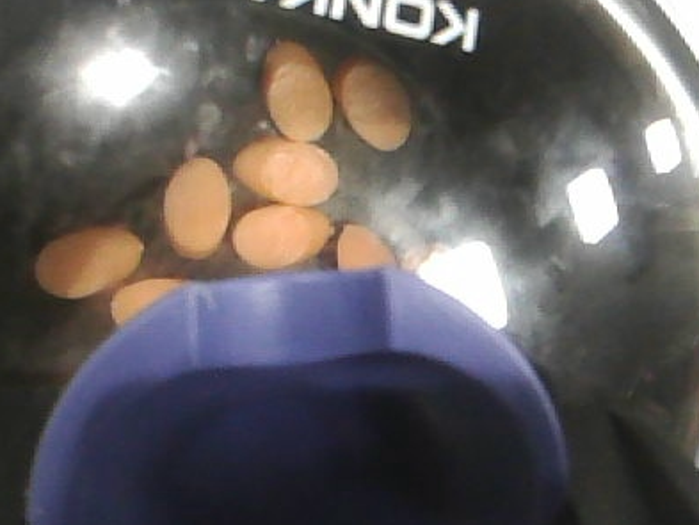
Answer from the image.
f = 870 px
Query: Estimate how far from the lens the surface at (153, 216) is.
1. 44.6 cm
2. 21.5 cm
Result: 2
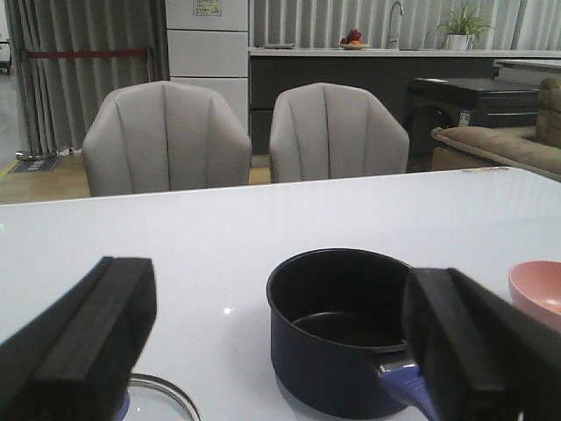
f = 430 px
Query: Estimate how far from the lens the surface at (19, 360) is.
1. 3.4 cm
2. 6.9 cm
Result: 2
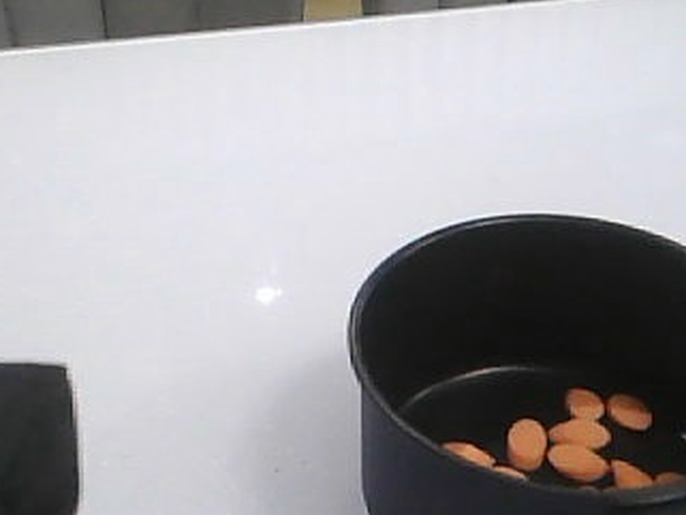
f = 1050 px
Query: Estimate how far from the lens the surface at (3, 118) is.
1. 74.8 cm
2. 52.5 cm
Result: 1
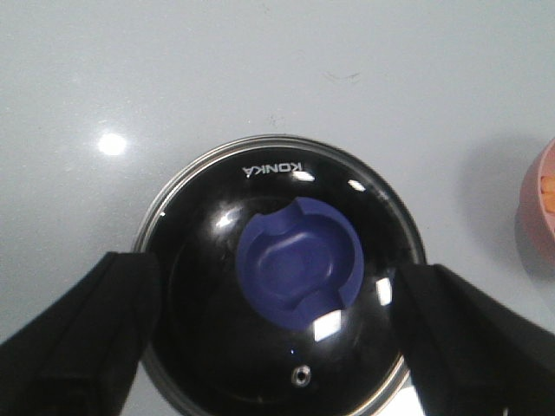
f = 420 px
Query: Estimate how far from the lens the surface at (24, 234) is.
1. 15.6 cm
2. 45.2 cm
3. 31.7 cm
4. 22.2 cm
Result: 3
